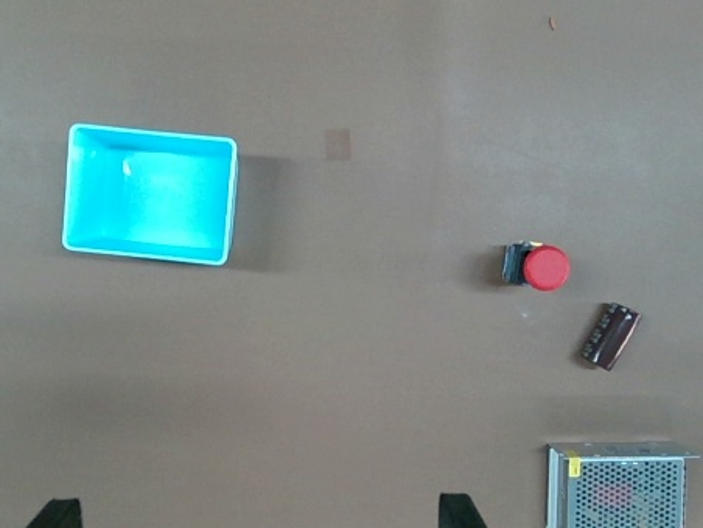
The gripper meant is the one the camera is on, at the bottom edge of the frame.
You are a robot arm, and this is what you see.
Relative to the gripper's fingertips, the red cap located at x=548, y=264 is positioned 22 centimeters right, 5 centimeters up and 35 centimeters forward.
